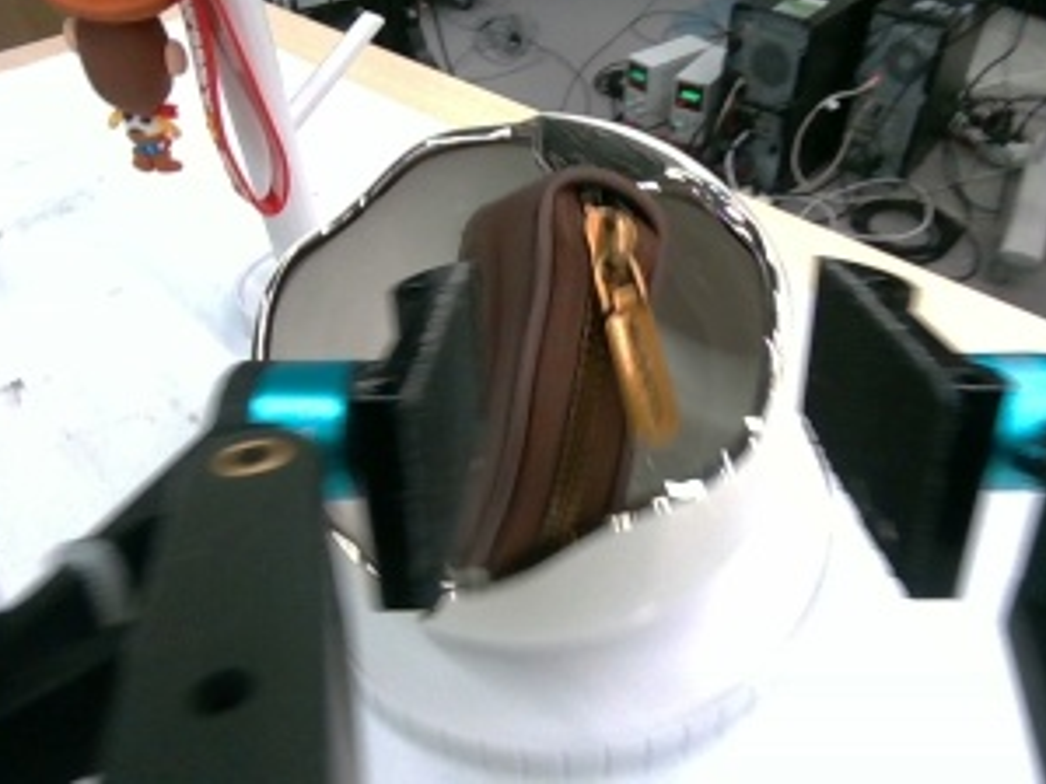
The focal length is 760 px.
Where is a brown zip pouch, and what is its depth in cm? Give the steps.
Position in the image: (561, 243)
Edges: (563, 547), (575, 169)
Apparent size = √((575 - 563)² + (547 - 169)²) = 378 px
Actual size ≈ 7.2 cm
Distance = focal length · actual size / apparent size = 760 · 7.2 / 378 = 14.5 cm
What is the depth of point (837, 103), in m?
1.517
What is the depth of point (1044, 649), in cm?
7.6
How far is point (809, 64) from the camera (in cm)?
140.8
